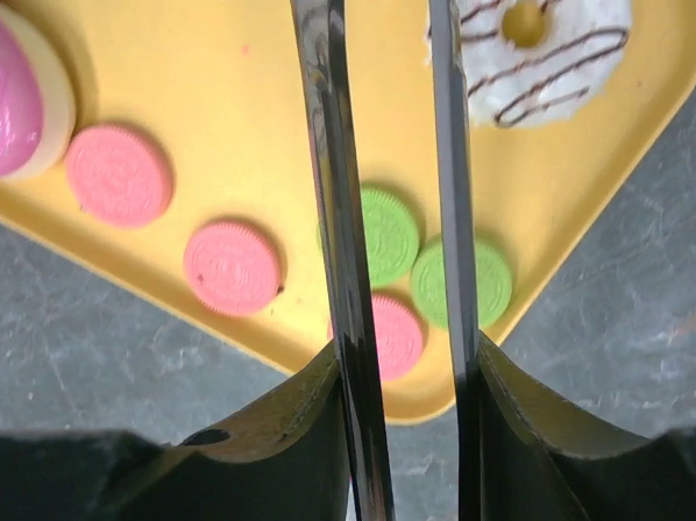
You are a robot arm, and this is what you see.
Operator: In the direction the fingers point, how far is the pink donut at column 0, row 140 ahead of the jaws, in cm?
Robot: 8.0
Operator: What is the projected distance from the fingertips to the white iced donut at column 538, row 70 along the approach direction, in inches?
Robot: 2.9
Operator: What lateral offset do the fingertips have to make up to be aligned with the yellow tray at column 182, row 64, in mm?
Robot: left by 91
